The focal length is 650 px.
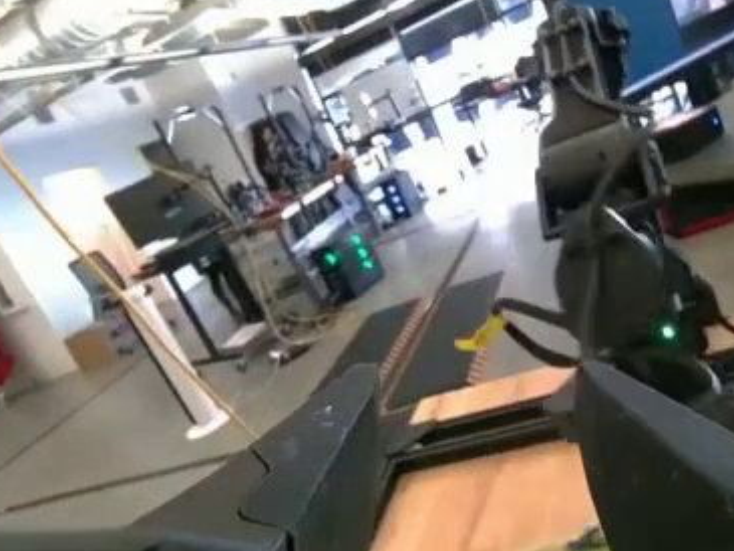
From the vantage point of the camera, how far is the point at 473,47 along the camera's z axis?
5.182 meters

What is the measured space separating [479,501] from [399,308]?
10.996 feet

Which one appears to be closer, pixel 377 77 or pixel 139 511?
pixel 139 511

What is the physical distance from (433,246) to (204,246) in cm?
177.6

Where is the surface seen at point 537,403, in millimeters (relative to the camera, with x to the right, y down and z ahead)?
(209, 156, 777)

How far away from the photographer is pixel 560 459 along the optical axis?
0.684 metres

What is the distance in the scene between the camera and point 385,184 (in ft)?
17.972

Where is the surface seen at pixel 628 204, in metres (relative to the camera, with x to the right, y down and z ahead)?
(0.179, -0.049, 0.431)

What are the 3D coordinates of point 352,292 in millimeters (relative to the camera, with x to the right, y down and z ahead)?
(-90, 125, 4730)

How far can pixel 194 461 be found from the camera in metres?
3.209

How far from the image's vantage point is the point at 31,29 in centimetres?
440.4

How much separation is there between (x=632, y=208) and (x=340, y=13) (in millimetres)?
5470

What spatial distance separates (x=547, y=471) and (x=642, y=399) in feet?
2.086

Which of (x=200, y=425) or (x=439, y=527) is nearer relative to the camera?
(x=439, y=527)

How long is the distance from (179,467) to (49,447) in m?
1.770

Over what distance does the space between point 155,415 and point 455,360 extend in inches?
83.92

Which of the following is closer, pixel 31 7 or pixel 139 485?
pixel 139 485

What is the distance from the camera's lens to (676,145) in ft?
3.212

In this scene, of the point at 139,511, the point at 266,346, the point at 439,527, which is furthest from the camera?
the point at 266,346

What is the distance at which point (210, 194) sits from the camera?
427.6 cm

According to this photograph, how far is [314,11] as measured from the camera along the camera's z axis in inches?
215.78

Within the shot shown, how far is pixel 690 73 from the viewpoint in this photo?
38.02 inches

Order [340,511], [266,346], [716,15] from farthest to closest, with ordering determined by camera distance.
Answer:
[266,346], [716,15], [340,511]
